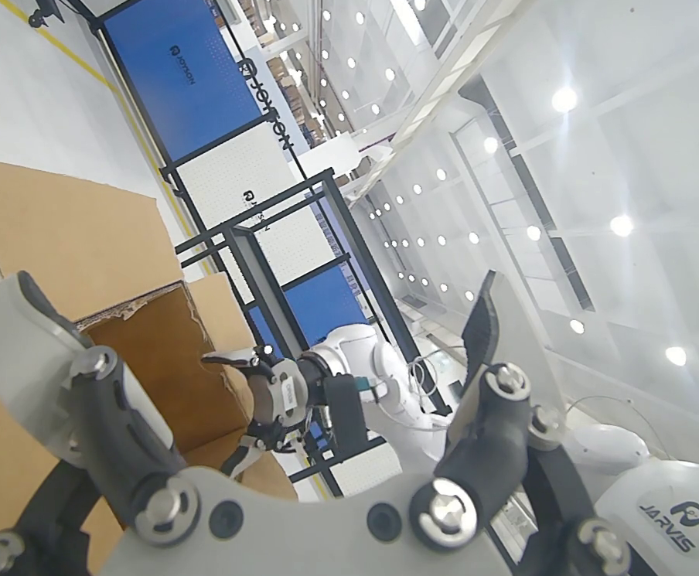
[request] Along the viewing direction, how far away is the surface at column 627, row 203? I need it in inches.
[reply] 183.2 inches.
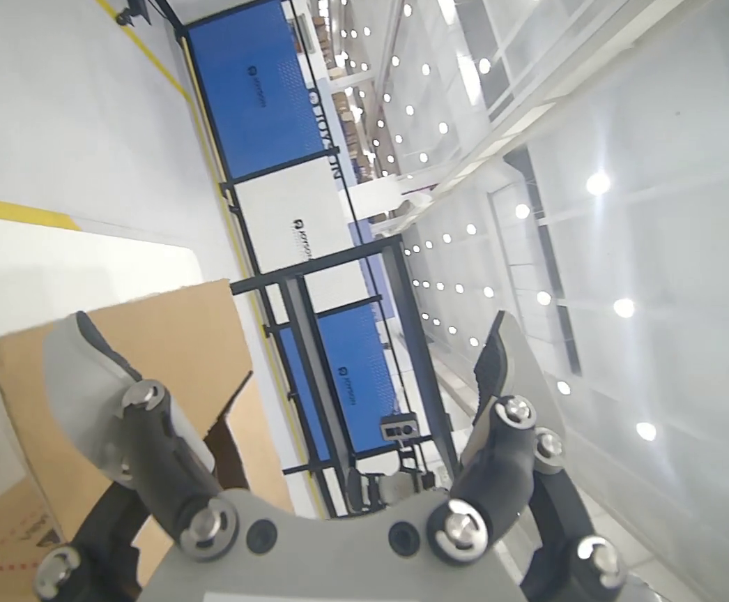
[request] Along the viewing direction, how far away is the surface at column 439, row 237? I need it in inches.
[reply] 263.1 inches.
